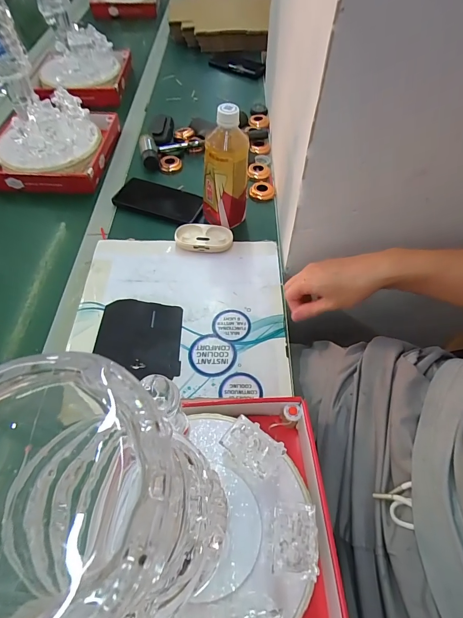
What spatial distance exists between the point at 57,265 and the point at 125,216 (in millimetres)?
149

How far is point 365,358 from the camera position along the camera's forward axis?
16.07 inches

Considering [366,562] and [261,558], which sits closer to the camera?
[261,558]

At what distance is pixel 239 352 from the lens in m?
0.460

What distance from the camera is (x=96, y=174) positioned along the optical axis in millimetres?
675

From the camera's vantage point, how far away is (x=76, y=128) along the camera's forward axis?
686mm

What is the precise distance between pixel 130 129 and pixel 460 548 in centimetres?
95.0

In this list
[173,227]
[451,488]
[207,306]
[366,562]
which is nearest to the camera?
[451,488]

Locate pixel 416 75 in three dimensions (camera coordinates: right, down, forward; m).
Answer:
(0.174, -0.219, 0.328)

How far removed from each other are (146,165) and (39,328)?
38.6 centimetres

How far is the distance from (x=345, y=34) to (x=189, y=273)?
0.342m

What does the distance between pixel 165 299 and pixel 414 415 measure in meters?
0.357

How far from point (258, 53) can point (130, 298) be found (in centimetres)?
94.1

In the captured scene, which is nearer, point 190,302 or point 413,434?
point 413,434

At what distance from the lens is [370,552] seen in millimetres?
319

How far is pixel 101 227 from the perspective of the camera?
0.600 meters

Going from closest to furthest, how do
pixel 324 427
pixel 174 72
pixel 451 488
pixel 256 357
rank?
pixel 451 488 → pixel 324 427 → pixel 256 357 → pixel 174 72

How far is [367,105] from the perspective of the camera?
0.352 meters

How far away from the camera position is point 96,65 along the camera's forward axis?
0.874m

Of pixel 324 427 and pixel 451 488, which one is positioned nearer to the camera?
pixel 451 488

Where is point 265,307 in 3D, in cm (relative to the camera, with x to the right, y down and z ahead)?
(5.1, -0.1, 50.3)

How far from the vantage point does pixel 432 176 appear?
1.368ft

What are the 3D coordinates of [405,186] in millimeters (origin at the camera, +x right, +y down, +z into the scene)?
(217, -152, 428)
